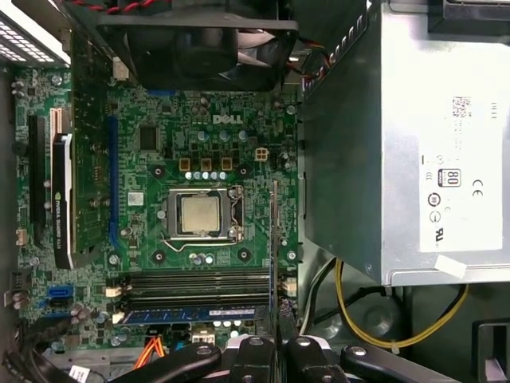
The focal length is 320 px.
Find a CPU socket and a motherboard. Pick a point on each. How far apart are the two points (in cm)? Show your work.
CPU socket: at (201, 215), depth ≈ 27.5 cm
Motherboard: at (158, 195), depth ≈ 27.8 cm
Gap in the image plane ≈ 4.2 cm
Depth gap = 27.8 - 27.5 = 0.3 cm
Total distance = sqrt(gap in the image plane^2 + depth gap^2) = sqrt(4.2^2 + 0.3^2) = 4.2 cm
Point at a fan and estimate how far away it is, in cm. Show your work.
Position in the image: (188, 48)
Edges: (111, 48), (292, 48)
Size in pixels = 292 - 111 = 181 px
Physical size ≈ 9.6 cm
Distance = focal length * physical size / size in pixels = 320 * 9.6 / 181 = 17.0 cm
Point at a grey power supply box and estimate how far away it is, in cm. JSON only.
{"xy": [406, 120], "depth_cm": 14.9}
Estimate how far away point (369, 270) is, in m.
0.162
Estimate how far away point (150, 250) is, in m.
0.278
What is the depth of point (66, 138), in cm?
20.9
